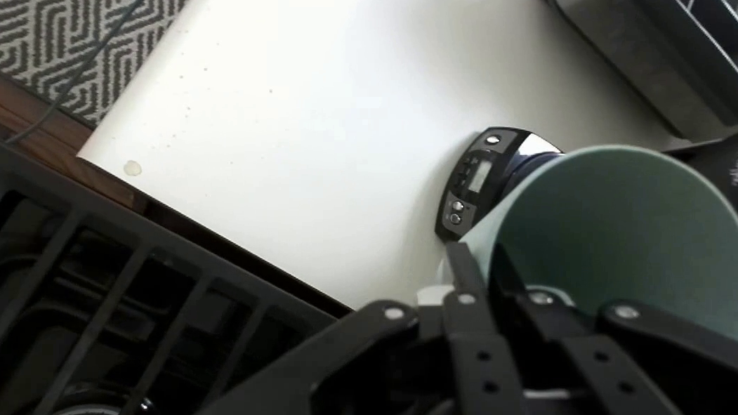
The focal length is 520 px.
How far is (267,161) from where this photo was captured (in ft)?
1.59

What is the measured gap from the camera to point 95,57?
129.7 centimetres

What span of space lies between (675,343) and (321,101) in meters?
0.44

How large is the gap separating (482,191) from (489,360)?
0.44m

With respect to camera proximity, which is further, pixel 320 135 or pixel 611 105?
pixel 611 105

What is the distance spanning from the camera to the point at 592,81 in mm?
676

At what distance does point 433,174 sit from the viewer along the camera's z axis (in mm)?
559

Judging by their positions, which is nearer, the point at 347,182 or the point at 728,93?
the point at 347,182

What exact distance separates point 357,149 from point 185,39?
0.606 ft

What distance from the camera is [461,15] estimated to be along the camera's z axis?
0.59 m

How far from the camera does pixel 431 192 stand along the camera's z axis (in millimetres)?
556

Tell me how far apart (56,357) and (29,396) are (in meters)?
0.03

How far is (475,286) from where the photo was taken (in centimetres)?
13.5

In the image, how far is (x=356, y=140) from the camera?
0.53 m

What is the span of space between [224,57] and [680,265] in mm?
412

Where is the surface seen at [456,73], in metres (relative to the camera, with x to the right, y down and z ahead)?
(0.099, -0.151, 0.583)

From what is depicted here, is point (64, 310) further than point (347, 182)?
No

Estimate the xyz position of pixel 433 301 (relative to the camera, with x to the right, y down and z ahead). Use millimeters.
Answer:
(17, 25, 136)

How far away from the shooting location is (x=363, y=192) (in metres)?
0.52

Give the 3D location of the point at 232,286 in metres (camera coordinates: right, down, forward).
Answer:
(-0.113, 0.066, 0.429)

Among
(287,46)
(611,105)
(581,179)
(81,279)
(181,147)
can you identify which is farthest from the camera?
(611,105)

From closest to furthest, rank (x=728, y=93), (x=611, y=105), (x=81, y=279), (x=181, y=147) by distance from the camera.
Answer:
1. (x=81, y=279)
2. (x=181, y=147)
3. (x=728, y=93)
4. (x=611, y=105)

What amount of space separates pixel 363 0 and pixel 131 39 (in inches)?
39.80
